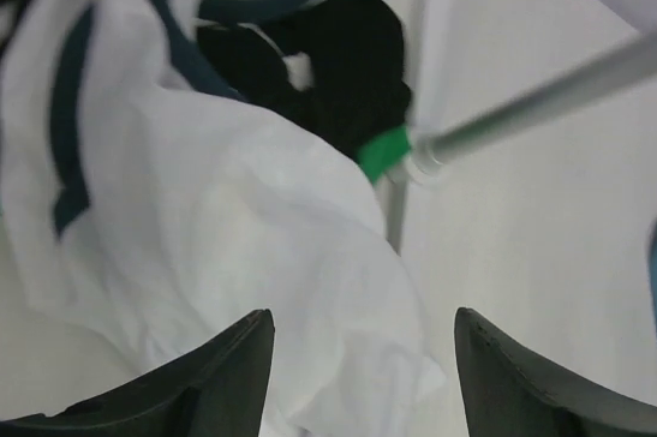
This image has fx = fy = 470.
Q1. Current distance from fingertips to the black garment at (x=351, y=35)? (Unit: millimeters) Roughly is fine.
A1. roughly 260 mm

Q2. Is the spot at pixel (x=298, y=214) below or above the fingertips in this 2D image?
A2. above

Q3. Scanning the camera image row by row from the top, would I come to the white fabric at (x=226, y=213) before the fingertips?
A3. yes

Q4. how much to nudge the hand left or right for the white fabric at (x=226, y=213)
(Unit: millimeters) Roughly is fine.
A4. 68 mm left

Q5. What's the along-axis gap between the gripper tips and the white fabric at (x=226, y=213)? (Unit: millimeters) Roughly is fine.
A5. roughly 88 mm

